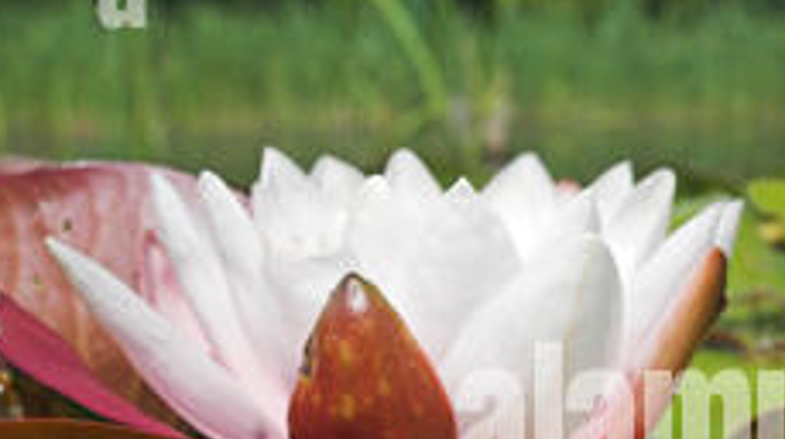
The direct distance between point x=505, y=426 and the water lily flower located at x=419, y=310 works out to 0.9 inches.
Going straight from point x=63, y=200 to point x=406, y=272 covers 3.3 inches.
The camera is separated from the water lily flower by 13.3 inches.
